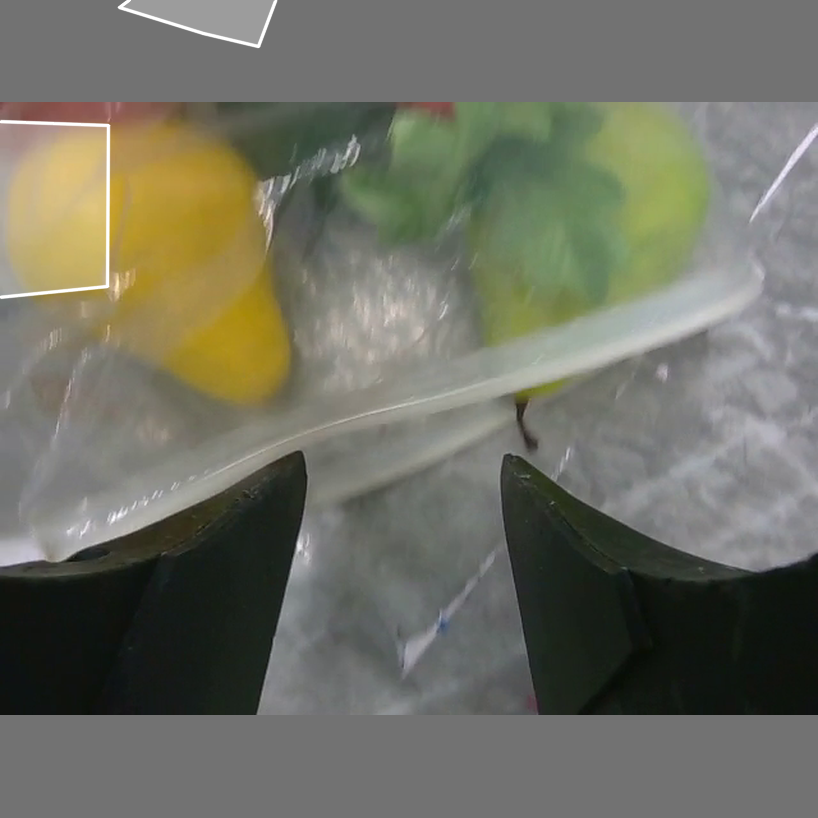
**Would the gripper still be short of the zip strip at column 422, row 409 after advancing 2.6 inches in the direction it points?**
no

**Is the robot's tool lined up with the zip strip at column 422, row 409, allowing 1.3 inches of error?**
yes

